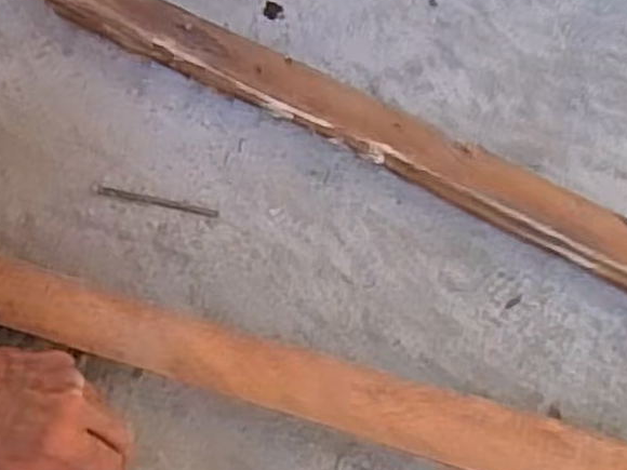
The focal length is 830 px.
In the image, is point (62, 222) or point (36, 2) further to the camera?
point (36, 2)

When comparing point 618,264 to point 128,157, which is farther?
point 128,157

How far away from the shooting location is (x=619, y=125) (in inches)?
26.83

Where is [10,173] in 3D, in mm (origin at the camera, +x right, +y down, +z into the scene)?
(-248, -50, 663)

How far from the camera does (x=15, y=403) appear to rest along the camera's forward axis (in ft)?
1.600

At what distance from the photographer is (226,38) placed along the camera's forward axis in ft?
2.165

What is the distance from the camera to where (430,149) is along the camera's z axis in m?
0.620

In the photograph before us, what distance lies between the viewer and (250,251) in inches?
25.22

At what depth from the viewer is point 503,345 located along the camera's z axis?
617 mm

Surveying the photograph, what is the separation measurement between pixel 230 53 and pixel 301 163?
104 millimetres

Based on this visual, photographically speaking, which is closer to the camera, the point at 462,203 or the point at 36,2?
the point at 462,203

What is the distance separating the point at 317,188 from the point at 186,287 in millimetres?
130

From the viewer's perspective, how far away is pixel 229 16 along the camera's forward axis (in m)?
0.726

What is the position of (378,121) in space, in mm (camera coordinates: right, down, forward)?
(49, -86, 632)

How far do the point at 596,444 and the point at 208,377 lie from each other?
10.17 inches

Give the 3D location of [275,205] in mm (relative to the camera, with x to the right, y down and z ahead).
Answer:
(-31, -23, 652)

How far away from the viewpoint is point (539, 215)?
60.3 cm

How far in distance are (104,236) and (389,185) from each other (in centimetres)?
23.0

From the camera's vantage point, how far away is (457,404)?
1.827ft

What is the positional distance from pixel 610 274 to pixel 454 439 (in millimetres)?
175

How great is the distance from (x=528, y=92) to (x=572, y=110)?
3.8 centimetres
